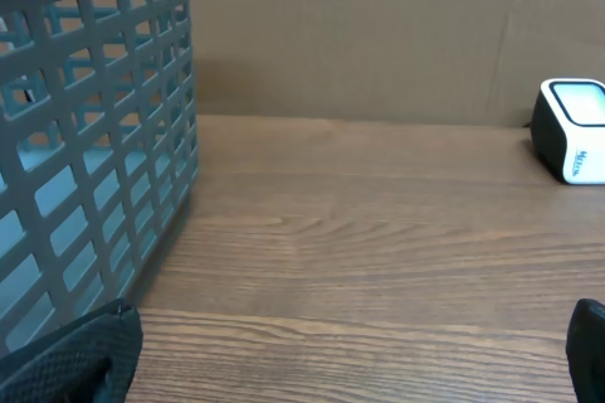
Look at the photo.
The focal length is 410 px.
The remaining forward travel before the fingers are even with the white barcode scanner is 35.4 cm.
The arm's lateral step to align the jaws with the white barcode scanner is 26.2 cm to the right.
